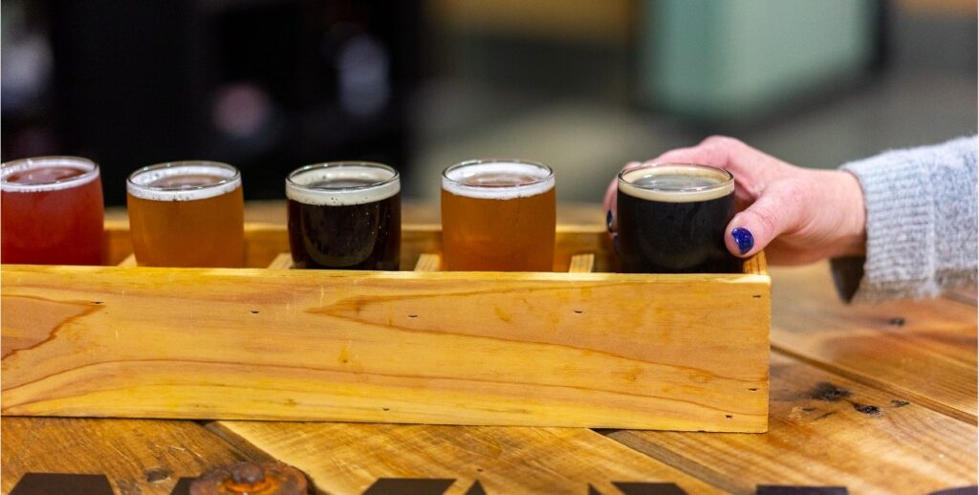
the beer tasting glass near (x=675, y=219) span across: 5.6 centimetres
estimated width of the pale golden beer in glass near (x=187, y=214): 6.3 centimetres
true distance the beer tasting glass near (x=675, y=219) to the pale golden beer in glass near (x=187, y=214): 25.6 centimetres
